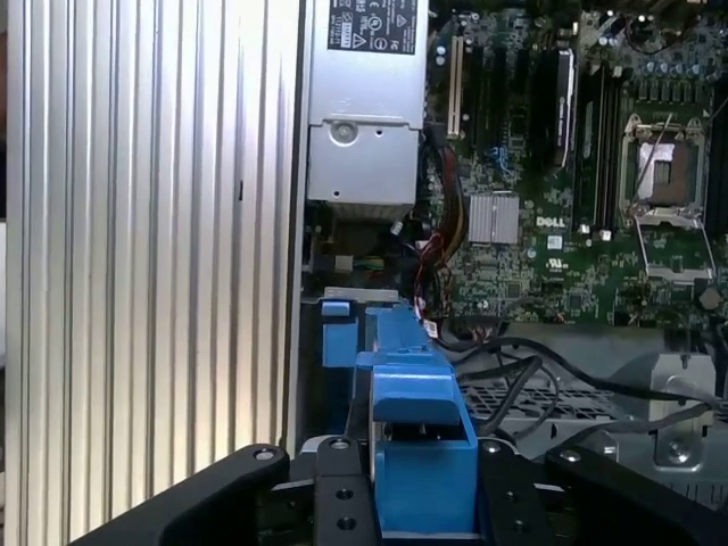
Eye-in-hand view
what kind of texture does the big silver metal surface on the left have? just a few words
parallel ridges or grooves

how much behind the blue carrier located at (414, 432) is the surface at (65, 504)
31.8 cm.

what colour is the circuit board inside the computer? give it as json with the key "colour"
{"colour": "green"}

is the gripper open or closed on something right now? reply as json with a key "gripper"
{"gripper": "closed on something"}

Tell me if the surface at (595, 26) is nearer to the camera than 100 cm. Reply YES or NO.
YES.

